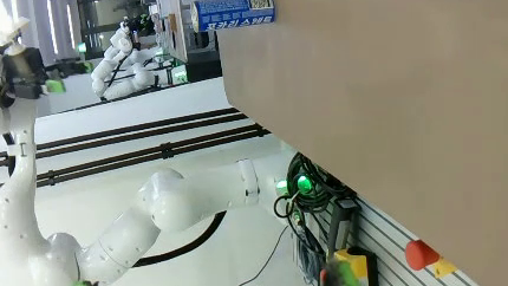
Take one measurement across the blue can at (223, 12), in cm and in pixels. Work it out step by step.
Physical span ≈ 13.9 cm
Edges: (191, 16), (275, 7)
Span in pixels = √((275 − 191)² + (16 − 7)²) = 84 px
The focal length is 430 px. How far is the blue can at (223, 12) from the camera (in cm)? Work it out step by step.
Distance = focal length × physical span ÷ span in pixels = 430 × 13.9 ÷ 84 = 71.2 cm
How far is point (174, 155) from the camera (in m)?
1.705
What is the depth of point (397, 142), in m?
0.414
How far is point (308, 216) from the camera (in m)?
1.009
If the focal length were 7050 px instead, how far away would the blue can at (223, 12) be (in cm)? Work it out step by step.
Distance = focal length × physical span ÷ span in pixels = 7050 × 13.9 ÷ 84 = 1166.6 cm
